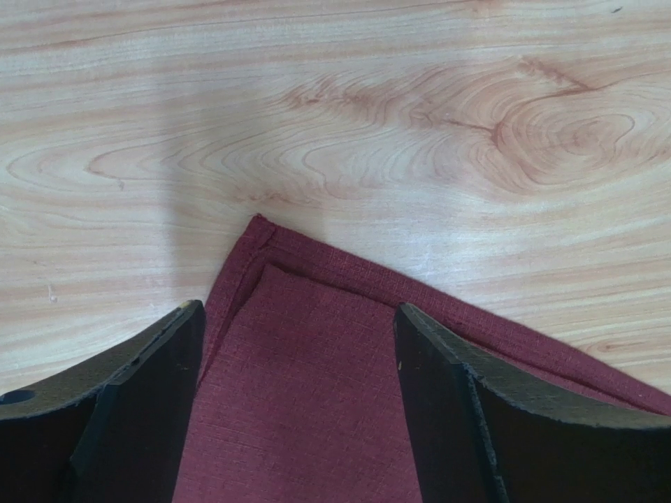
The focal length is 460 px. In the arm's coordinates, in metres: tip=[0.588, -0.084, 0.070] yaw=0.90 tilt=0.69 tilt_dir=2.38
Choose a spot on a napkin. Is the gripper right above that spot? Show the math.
Napkin: pixel (310, 399)
Spot straight below the gripper: (292, 278)
Error right in the picture: about 0.009 m
Error up in the picture: about -0.059 m
Picture right, in the arm's axes = (cos(yaw), sin(yaw)) = (cos(0.90), sin(0.90)) = (0.622, 0.783)
Picture up, in the arm's axes = (-sin(yaw), cos(yaw)) = (-0.783, 0.622)
Move = error right * picture right + error up * picture up = 0.009 * (0.622, 0.783) + (-0.059) * (-0.783, 0.622) = (0.052, -0.030) m
New position = tip + move = (0.588, -0.084) + (0.052, -0.030) = (0.640, -0.114) m
Distance to move = sqrt(0.052^2 + (-0.030)^2) = 0.060 m
Lined up (within 0.02 m)? 0.060 >= 0.02, so no
